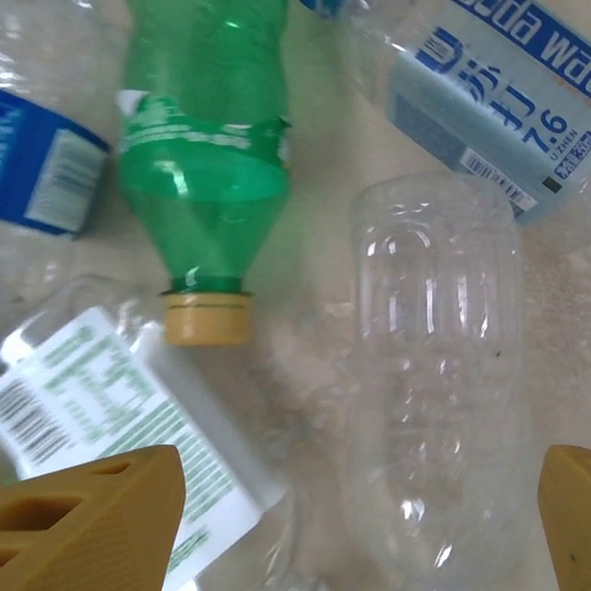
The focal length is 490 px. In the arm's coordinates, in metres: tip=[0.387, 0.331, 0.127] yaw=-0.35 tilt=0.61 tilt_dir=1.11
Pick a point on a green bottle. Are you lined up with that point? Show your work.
Green bottle: pixel (208, 148)
Where the gripper would land, going straight down: (344, 409)
Error right in the image ≈ -0.045 m
Error up in the image ≈ 0.089 m
Image right, in the arm's axes = (cos(yaw), sin(yaw)) = (cos(-0.35), sin(-0.35)) = (0.939, -0.343)
Image up, in the arm's axes = (-sin(yaw), cos(yaw)) = (0.343, 0.939)
Move = error right * image right + error up * image up = -0.045 * (0.939, -0.343) + 0.089 * (0.343, 0.939) = (-0.012, 0.099) m
Goal = tip + move = (0.387, 0.331) + (-0.012, 0.099) = (0.375, 0.430) m
Length of the move = sqrt((-0.012)^2 + 0.099^2) = 0.100 m
Lined up (within 0.02 m)? 0.100 >= 0.02, so no
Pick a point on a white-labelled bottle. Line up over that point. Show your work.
White-labelled bottle: pixel (115, 406)
Where the gripper would land, going straight down: (344, 409)
Error right in the image ≈ -0.079 m
Error up in the image ≈ 0.005 m
Image right, in the arm's axes = (cos(yaw), sin(yaw)) = (cos(-0.35), sin(-0.35)) = (0.939, -0.343)
Image up, in the arm's axes = (-sin(yaw), cos(yaw)) = (0.343, 0.939)
Move = error right * image right + error up * image up = -0.079 * (0.939, -0.343) + 0.005 * (0.343, 0.939) = (-0.072, 0.032) m
Goal = tip + move = (0.387, 0.331) + (-0.072, 0.032) = (0.315, 0.363) m
Length of the move = sqrt((-0.072)^2 + 0.032^2) = 0.079 m
Lined up before moving (within 0.02 m)? 0.079 >= 0.02, so no
